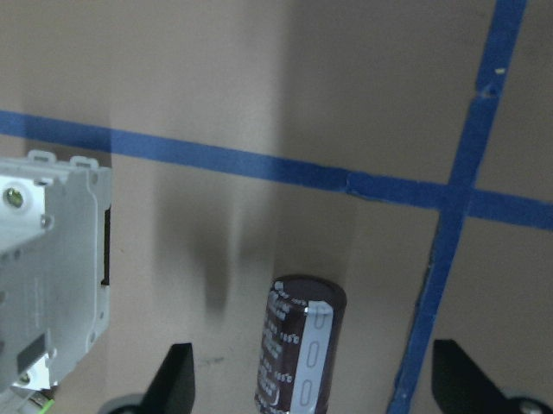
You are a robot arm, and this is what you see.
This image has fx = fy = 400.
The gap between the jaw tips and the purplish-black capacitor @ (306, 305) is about 3.0 cm.
